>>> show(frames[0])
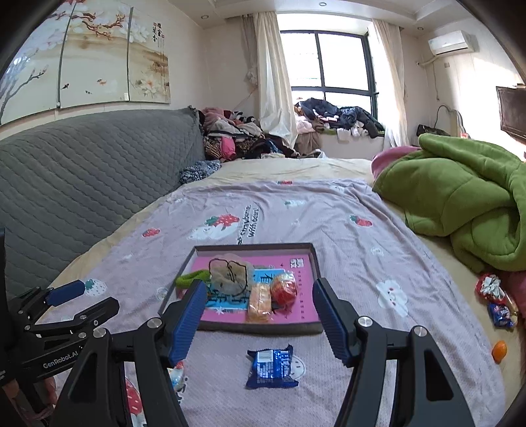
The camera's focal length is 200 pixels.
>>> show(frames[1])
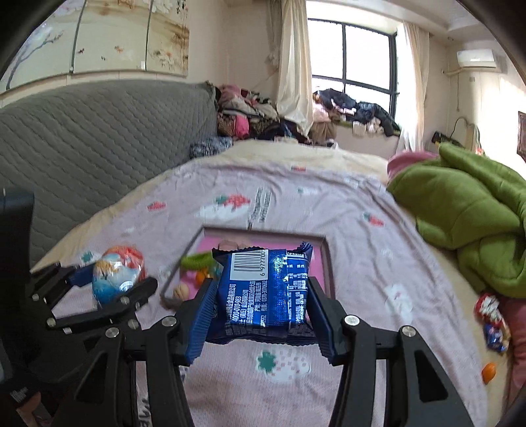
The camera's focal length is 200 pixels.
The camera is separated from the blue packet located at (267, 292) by 0.3 feet.
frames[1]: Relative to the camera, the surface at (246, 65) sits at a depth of 6.6 feet.
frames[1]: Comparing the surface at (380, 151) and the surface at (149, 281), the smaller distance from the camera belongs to the surface at (149, 281).
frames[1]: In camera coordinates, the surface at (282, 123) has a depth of 5.9 feet.
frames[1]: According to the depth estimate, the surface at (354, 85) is 7.8 feet from the camera.
